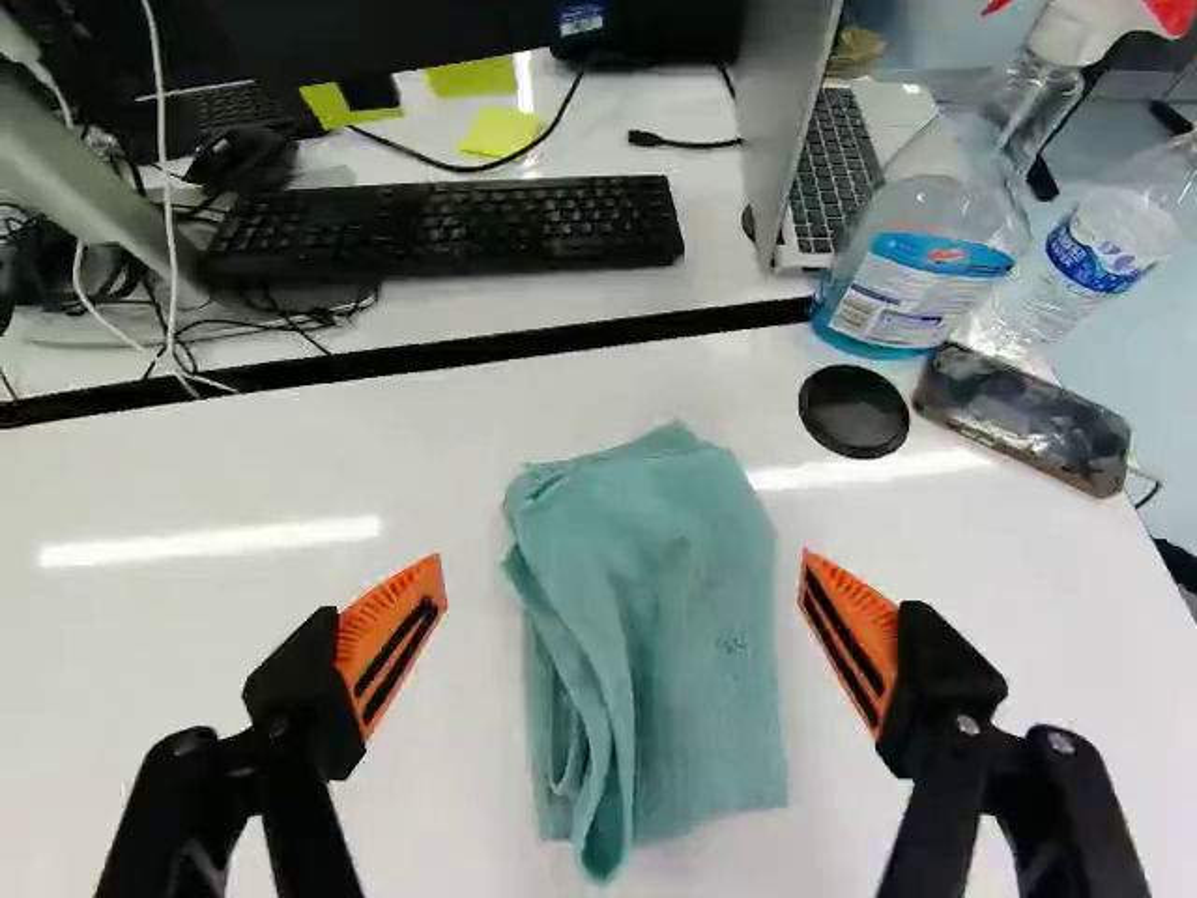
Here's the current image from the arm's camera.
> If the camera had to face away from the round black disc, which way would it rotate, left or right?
Left.
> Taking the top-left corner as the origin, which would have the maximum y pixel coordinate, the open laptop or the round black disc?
The round black disc.
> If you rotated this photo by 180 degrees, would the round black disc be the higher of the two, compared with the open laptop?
Yes.
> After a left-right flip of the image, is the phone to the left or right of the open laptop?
Left.
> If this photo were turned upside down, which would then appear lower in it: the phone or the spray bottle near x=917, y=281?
The spray bottle.
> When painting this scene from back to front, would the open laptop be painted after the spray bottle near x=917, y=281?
No.
